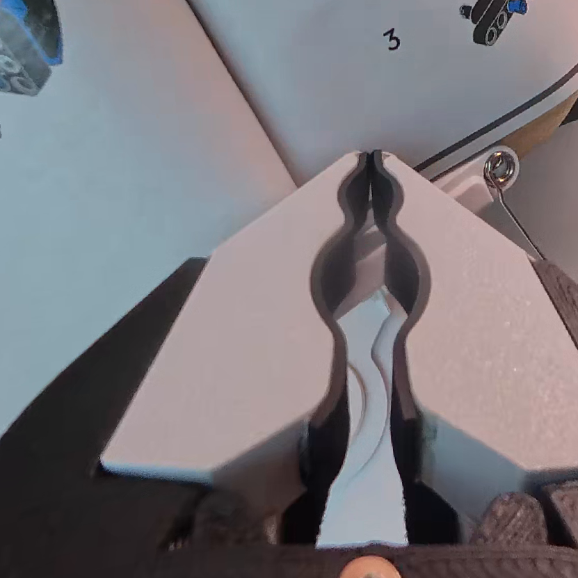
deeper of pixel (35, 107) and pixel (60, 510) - Pixel (35, 107)
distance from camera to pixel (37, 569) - 0.064 meters
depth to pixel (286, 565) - 0.057 meters
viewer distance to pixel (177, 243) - 0.142 meters
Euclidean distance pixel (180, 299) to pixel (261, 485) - 0.032 meters
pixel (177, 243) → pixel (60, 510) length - 0.082 meters
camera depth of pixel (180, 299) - 0.093 meters
